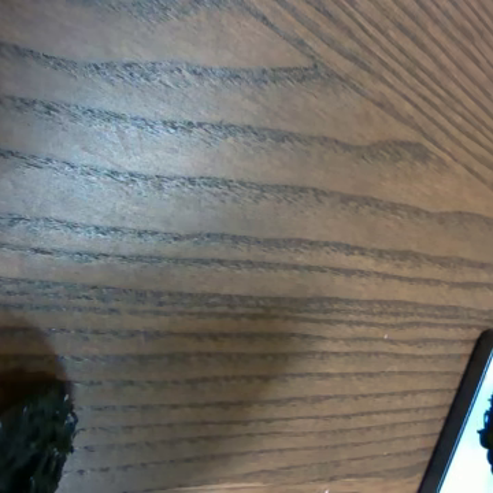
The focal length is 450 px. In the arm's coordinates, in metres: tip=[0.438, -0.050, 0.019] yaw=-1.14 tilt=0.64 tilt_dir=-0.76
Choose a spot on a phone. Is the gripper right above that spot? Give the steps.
Phone: at (459, 470)
Where the gripper would land: (220, 353)
Offset right in the picture ~ 0.107 m
Offset up in the picture ~ -0.082 m
Picture right, in the arm's axes = (cos(yaw), sin(yaw)) = (cos(-1.14), sin(-1.14)) = (0.418, -0.909)
Picture up, in the arm's axes = (-sin(yaw), cos(yaw)) = (0.909, 0.418)
Move = offset right * picture right + offset up * picture up = 0.107 * (0.418, -0.909) + (-0.082) * (0.909, 0.418) = (-0.030, -0.132) m
New position = tip + move = (0.438, -0.050) + (-0.030, -0.132) = (0.408, -0.182) m
Distance to move = sqrt((-0.030)**2 + (-0.132)**2) = 0.135 m
Lined up (within 0.02 m)? 0.135 >= 0.02, so no
